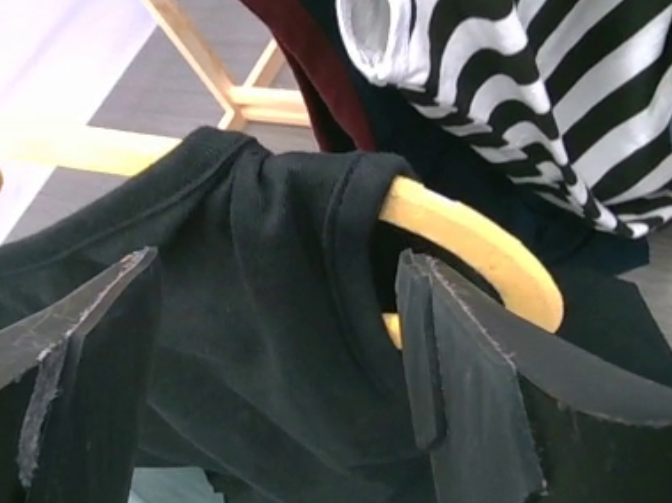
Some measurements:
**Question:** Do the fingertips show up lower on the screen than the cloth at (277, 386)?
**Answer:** no

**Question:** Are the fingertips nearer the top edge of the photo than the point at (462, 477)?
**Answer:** yes

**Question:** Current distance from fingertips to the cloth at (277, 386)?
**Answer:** around 6.6 cm

